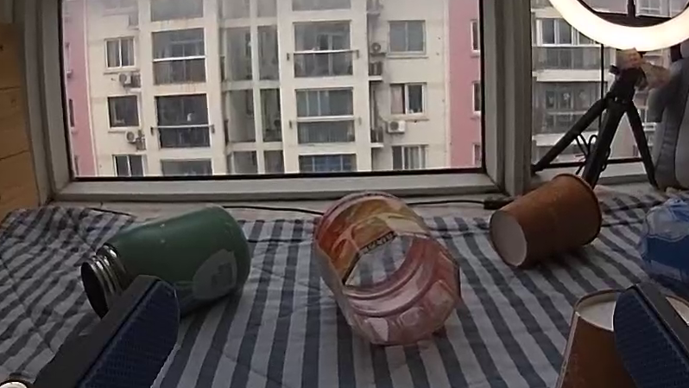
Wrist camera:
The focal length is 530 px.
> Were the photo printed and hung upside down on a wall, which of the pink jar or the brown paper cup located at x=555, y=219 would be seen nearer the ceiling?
the pink jar
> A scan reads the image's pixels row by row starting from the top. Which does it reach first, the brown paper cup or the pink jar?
the brown paper cup
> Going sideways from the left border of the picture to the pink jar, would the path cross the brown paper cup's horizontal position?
no
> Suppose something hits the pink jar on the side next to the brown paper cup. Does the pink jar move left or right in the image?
left
